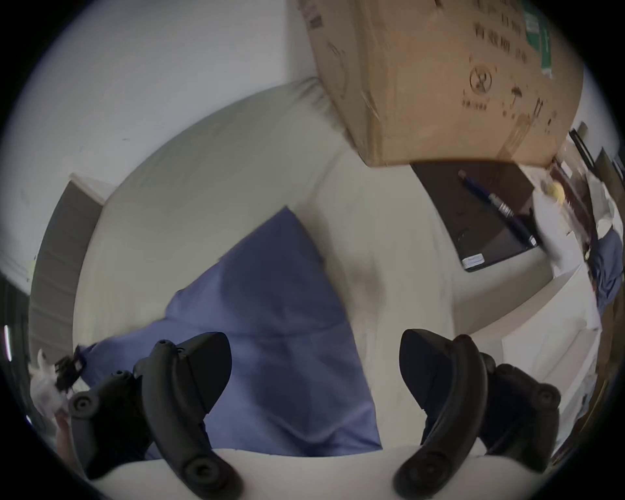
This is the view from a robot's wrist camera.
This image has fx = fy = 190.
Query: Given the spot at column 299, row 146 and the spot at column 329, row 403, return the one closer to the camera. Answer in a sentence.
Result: The spot at column 329, row 403 is in front.
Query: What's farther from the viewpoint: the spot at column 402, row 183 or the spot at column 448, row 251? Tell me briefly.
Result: Farther: the spot at column 402, row 183
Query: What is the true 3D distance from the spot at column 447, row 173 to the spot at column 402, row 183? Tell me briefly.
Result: Approximately 3.0 inches.
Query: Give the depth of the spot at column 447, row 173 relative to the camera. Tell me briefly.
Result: 7.7 inches.
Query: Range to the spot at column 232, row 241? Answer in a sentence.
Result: The depth is 8.5 inches.
